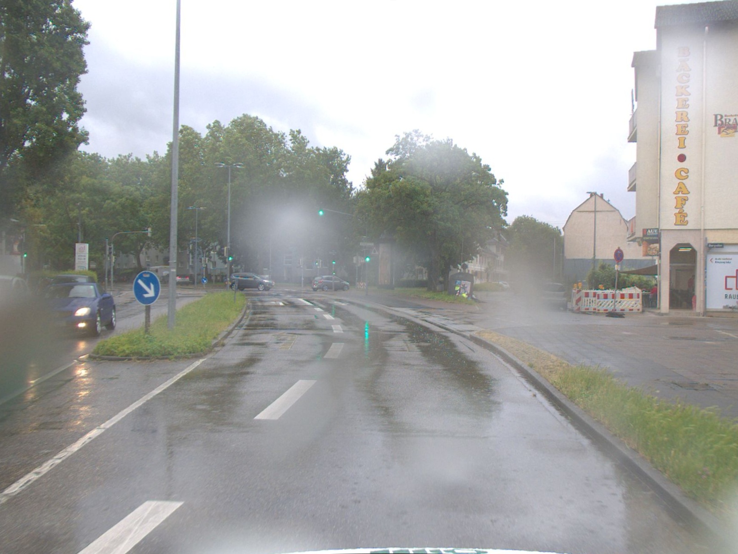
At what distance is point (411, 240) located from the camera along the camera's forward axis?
60709mm

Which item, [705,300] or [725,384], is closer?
[725,384]

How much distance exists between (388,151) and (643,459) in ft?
155

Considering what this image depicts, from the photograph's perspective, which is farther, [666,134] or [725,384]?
[666,134]

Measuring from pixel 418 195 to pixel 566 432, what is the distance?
40467 mm

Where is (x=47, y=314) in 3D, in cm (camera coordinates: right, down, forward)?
(-777, 85, 1822)

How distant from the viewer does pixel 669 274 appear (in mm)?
36094

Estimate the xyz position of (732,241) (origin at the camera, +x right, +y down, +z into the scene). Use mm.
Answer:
(15955, -1488, 32232)

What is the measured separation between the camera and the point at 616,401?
781 cm

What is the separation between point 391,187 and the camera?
162 ft

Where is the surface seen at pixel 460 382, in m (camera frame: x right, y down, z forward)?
(1.30, 1.43, 10.62)

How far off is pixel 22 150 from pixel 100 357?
960 inches

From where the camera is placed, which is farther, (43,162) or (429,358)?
(43,162)

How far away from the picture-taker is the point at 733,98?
105 feet

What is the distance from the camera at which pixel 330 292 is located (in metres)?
58.7

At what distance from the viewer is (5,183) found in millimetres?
36027

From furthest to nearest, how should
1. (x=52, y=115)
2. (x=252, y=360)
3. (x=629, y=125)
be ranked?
(x=629, y=125)
(x=52, y=115)
(x=252, y=360)

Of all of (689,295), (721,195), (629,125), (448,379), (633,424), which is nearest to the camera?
(633,424)

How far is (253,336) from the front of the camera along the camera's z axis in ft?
57.5

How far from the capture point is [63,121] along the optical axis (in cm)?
3419

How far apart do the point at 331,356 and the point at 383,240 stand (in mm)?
51354

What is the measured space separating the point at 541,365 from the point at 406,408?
173 inches

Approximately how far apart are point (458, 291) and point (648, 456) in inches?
1399
